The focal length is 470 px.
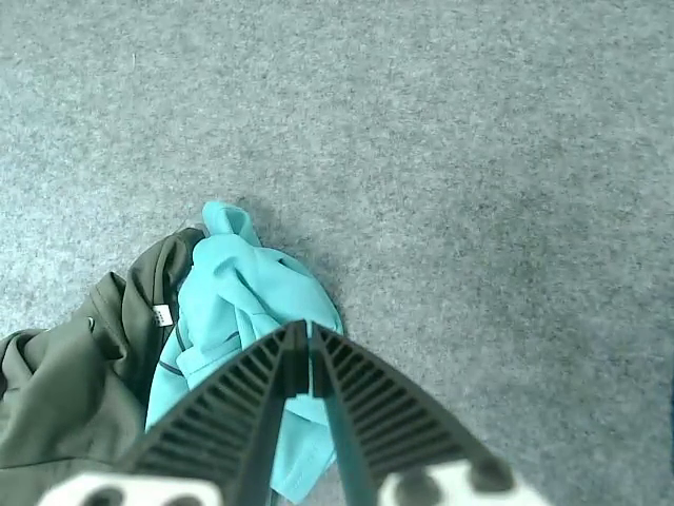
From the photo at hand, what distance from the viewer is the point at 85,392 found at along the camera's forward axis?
28.3 cm

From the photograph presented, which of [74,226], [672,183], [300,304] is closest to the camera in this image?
[300,304]

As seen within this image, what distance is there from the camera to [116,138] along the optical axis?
381 mm

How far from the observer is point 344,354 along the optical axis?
117mm

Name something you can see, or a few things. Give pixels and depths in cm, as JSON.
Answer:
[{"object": "teal shirt", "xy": [237, 296], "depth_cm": 27.8}, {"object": "dark olive shirt", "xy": [74, 391], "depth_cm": 27.8}]

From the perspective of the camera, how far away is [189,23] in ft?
1.30

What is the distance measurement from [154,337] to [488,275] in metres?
0.23

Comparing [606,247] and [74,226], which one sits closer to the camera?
[606,247]

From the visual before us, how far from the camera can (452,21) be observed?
0.37 m

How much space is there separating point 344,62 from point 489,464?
347 millimetres

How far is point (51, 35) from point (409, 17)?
307 millimetres

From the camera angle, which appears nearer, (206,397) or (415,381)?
(206,397)

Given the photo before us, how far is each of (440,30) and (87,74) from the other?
29.1 cm

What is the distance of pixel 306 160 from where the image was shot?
1.173 ft

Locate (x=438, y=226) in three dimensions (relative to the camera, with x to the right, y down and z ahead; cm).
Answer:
(7.2, -1.9, 33.4)

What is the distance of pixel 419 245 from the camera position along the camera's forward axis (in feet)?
1.09

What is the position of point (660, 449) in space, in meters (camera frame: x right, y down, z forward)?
(0.196, 0.118, 0.287)

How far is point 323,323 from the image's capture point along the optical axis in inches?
11.73
